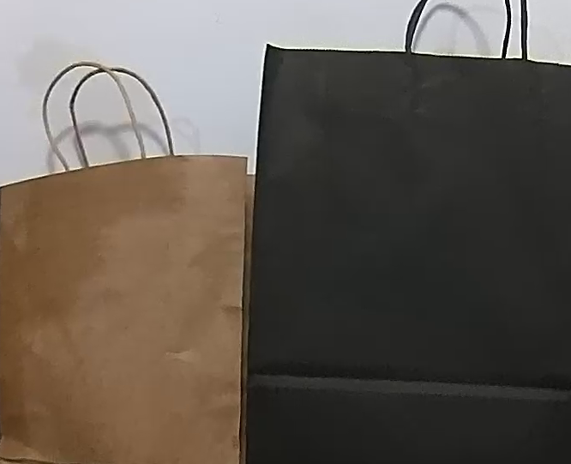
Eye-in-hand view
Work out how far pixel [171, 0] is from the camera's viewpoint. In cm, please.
Roughly 50.1 cm.

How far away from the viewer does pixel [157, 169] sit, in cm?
Roughly 43.0 cm.

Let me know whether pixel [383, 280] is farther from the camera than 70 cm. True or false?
False.

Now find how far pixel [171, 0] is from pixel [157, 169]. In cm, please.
Roughly 16.8 cm.

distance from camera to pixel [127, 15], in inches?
Roughly 19.9 in.

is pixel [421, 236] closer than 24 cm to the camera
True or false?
False.

